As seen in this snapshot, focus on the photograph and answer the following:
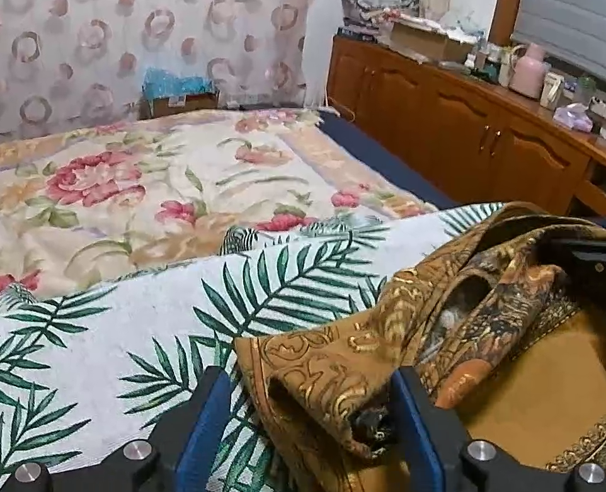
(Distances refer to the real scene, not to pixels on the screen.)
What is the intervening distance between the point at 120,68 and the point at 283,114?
0.89m

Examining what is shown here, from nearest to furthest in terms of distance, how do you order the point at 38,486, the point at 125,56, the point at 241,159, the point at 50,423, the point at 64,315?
the point at 38,486 → the point at 50,423 → the point at 64,315 → the point at 241,159 → the point at 125,56

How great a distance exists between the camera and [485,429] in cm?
13.4

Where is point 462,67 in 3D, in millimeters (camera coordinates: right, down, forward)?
(698, -806, 1501)

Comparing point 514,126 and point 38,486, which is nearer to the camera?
point 38,486

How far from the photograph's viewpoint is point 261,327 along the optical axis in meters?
0.20

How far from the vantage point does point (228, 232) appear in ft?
2.36

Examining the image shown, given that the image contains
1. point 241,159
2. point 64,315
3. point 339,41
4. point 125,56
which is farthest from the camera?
point 339,41

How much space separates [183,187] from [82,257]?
301mm

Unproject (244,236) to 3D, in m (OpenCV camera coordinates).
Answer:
(-0.107, -0.018, 0.709)

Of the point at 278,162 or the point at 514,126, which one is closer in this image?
the point at 278,162

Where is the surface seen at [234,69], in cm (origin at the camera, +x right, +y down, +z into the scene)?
(-34.7, -89.9, 181.6)

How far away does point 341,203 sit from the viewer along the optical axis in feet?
2.84

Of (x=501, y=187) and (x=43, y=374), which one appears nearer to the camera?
(x=43, y=374)

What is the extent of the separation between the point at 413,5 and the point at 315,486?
2295 millimetres

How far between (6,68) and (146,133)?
0.97m

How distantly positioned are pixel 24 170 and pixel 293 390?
1.07m

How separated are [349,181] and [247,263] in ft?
2.52

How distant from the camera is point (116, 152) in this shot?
962mm

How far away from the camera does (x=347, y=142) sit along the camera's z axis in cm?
119.1

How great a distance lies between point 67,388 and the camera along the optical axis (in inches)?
5.96

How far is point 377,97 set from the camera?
5.973ft

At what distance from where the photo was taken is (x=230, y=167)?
0.94 metres
